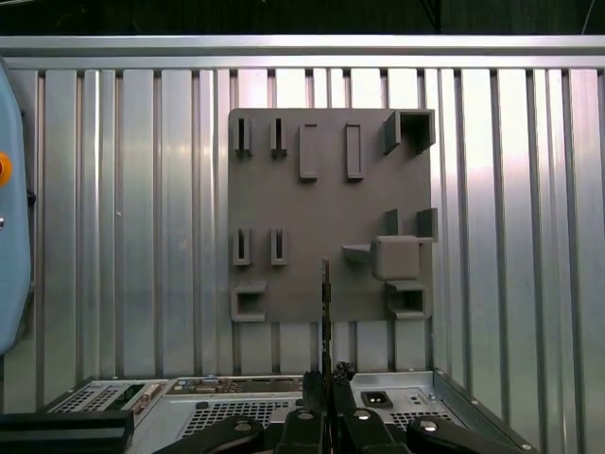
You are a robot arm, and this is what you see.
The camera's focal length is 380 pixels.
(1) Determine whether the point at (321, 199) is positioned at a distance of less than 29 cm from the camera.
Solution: no
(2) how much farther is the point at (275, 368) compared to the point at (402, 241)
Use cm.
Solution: 14.1 cm
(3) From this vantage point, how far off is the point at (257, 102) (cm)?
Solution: 38.8 cm
